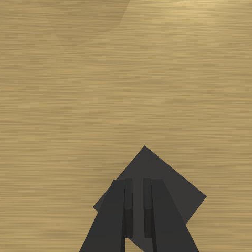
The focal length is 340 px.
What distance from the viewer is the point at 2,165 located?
0.203 m

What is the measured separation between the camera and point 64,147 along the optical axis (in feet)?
0.678

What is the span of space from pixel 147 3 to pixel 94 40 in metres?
0.047

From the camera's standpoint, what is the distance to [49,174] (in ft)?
0.664

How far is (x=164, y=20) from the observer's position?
0.757 feet

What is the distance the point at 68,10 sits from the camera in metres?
0.231

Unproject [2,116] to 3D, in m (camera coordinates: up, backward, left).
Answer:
(0.006, -0.211, 0.076)

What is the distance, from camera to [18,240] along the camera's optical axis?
19.3 cm

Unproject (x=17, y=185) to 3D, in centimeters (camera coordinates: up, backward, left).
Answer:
(-3.5, -20.0, 6.3)

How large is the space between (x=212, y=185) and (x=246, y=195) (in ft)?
0.070

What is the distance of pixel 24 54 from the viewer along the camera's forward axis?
0.221 meters

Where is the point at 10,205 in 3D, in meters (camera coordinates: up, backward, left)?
(-0.046, -0.197, 0.066)

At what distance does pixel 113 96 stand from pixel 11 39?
78 millimetres

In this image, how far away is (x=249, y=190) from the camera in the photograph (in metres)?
0.203

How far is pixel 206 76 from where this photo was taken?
0.725ft
